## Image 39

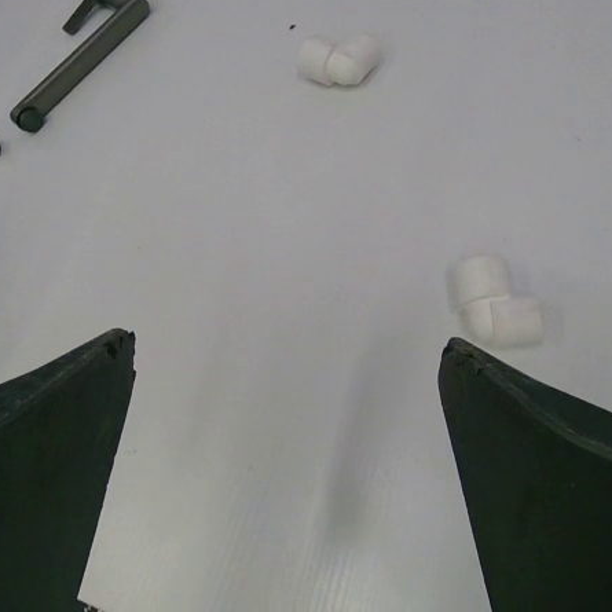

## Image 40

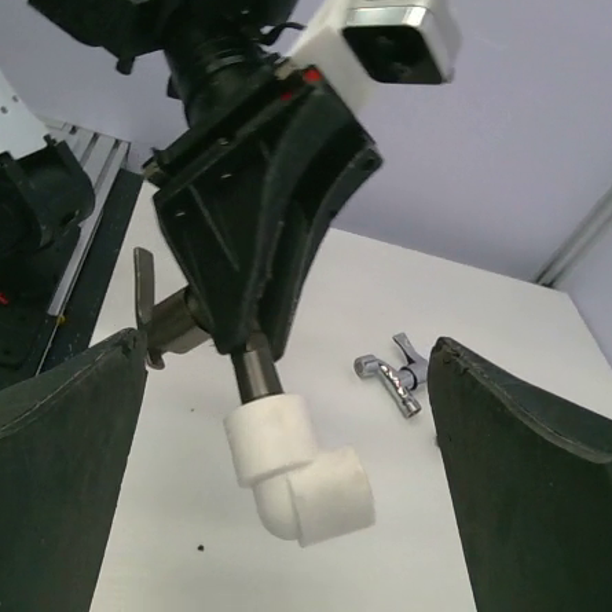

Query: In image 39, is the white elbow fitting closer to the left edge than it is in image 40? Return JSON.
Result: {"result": "no"}
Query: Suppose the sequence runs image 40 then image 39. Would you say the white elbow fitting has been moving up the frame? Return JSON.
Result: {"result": "yes"}
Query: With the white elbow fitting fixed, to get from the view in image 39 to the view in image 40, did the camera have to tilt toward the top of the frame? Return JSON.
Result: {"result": "yes"}
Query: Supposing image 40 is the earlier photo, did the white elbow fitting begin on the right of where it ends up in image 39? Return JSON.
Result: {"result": "no"}
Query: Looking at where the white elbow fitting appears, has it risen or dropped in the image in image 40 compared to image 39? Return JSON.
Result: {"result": "dropped"}
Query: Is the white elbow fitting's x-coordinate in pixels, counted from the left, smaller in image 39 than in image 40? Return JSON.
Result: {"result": "no"}
